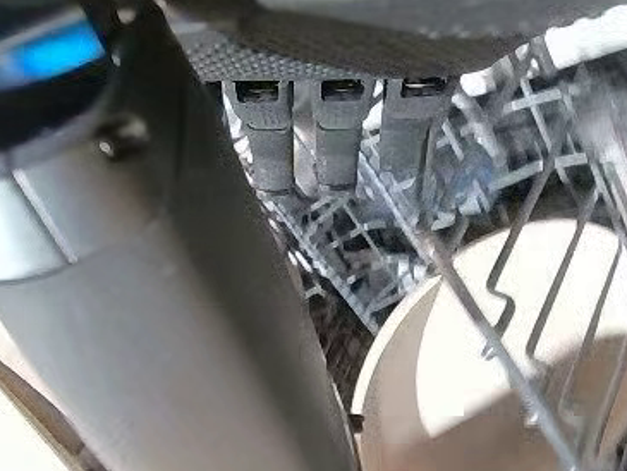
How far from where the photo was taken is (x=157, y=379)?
0.206ft

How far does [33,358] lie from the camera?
0.213ft

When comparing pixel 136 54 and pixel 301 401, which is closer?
pixel 136 54

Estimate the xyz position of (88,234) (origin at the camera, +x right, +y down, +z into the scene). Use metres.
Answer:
(-0.023, 0.000, 0.053)

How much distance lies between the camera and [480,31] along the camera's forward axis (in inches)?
2.55

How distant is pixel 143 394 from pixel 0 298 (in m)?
0.020

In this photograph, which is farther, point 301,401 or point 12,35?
point 301,401

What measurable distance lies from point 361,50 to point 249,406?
0.049 meters

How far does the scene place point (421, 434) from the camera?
0.373 meters

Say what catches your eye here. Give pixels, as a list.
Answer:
- pale plate (454, 363)

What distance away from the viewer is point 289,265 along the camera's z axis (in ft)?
0.293

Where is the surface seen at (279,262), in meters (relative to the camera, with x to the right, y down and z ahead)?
(-0.005, 0.004, 0.073)

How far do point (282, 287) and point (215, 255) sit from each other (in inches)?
0.56

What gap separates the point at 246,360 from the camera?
6.6cm

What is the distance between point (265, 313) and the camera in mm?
68

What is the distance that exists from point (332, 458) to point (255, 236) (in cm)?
4.1

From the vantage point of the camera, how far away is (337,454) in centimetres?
8.3
